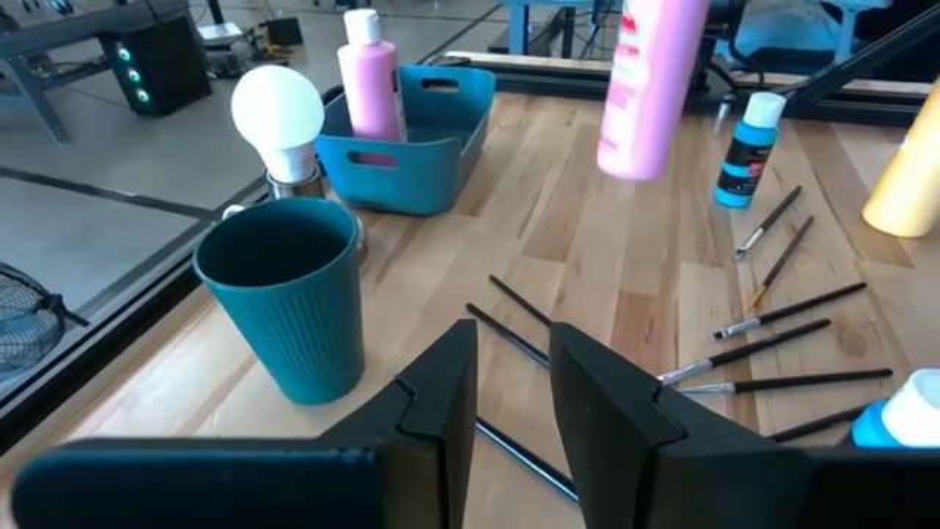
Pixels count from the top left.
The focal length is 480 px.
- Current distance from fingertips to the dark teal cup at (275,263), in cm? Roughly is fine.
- Estimated at 22 centimetres.
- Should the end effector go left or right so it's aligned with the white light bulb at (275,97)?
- The white light bulb at (275,97)? left.
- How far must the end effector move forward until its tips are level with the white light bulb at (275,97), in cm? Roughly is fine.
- 22 centimetres ahead.
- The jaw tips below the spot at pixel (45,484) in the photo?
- No.
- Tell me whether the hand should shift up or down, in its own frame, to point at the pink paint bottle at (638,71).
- It's up.
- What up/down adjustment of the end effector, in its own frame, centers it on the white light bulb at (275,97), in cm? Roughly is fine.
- Move the gripper 5 centimetres up.
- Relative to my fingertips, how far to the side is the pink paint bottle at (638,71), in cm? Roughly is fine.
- About 9 centimetres right, I think.
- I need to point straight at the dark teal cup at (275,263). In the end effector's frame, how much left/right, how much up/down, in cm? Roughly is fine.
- Go 13 centimetres left and 4 centimetres down.
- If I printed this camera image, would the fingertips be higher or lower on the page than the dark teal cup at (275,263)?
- In the camera image, the fingertips appear lower than the dark teal cup at (275,263).
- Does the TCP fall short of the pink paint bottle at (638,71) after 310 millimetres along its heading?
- No.
